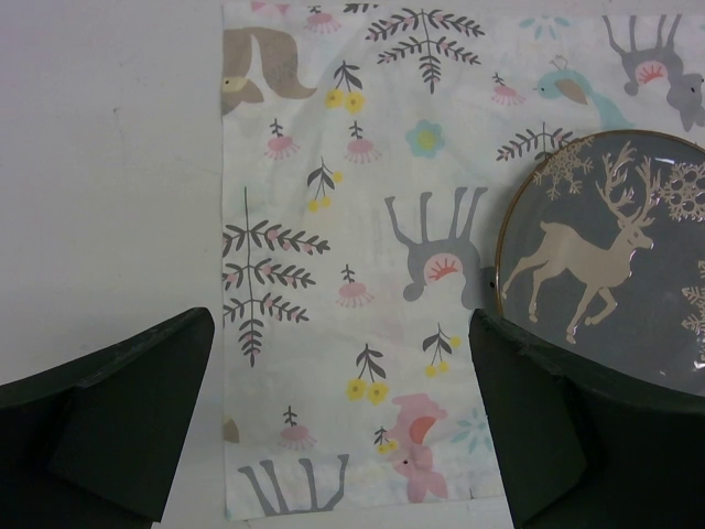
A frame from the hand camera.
In this image, the grey reindeer plate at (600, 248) sits on the gripper's right.
From where the picture was taken, the grey reindeer plate is about 0.30 metres away.
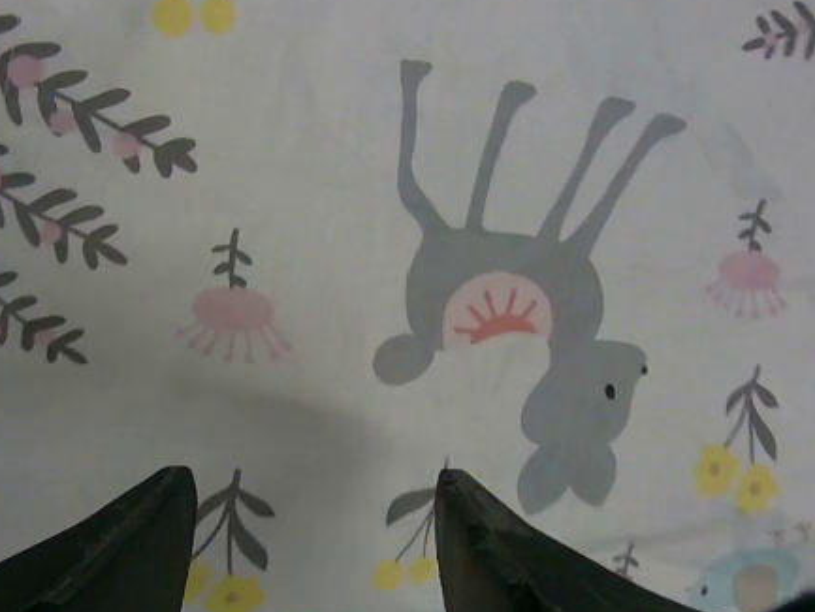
From where the picture was taken, the cloth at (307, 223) is about 0.17 metres away.
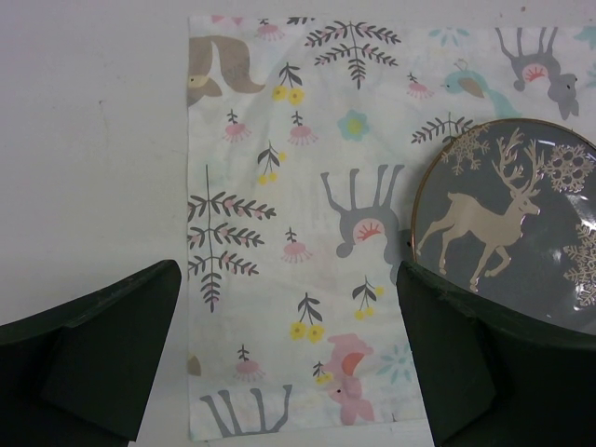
From where the picture was taken, the grey reindeer plate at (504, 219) is about 0.31 metres away.
